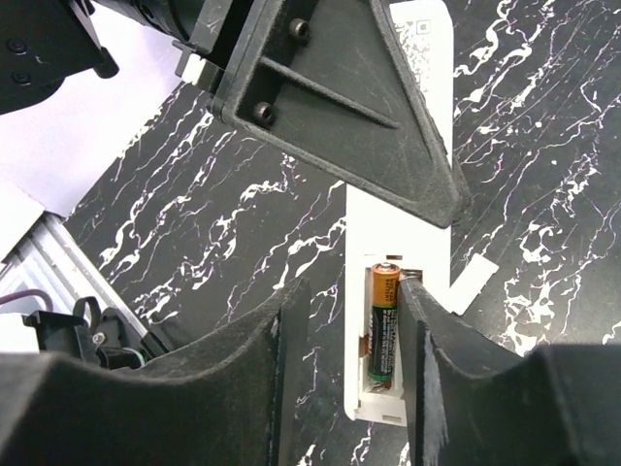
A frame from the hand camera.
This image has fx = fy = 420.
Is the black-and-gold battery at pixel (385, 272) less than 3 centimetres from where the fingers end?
Yes.

